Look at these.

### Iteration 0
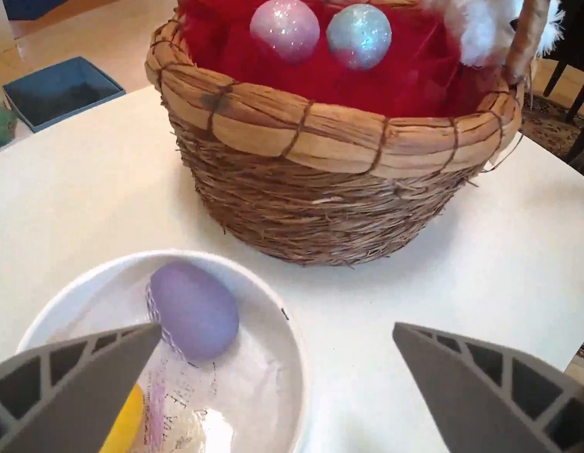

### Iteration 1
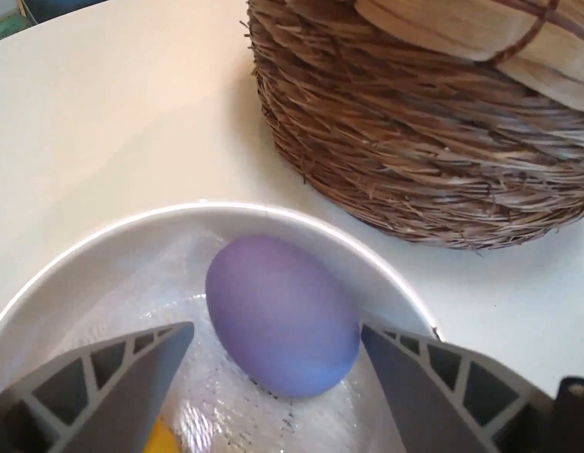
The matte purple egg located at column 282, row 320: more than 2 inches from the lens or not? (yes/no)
Yes

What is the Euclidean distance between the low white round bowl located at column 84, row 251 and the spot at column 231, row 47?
distance from the low white round bowl located at column 84, row 251 to the spot at column 231, row 47 is roughly 8 inches

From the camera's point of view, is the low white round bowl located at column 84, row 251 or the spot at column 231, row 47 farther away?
Between the spot at column 231, row 47 and the low white round bowl located at column 84, row 251, the one lying at greater depth is the spot at column 231, row 47.

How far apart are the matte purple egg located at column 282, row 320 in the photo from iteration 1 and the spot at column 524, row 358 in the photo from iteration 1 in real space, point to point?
Between the matte purple egg located at column 282, row 320 in the photo from iteration 1 and the spot at column 524, row 358 in the photo from iteration 1, the distance is 5 inches.

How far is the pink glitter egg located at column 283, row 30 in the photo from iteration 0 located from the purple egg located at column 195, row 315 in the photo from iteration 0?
The distance separating the pink glitter egg located at column 283, row 30 in the photo from iteration 0 and the purple egg located at column 195, row 315 in the photo from iteration 0 is roughly 6 inches.

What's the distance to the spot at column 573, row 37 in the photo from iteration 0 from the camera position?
The distance between the lens and the spot at column 573, row 37 in the photo from iteration 0 is 34 inches.

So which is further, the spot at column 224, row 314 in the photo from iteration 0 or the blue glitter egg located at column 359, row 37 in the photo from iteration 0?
Between the spot at column 224, row 314 in the photo from iteration 0 and the blue glitter egg located at column 359, row 37 in the photo from iteration 0, the more distant from the lens is the blue glitter egg located at column 359, row 37 in the photo from iteration 0.

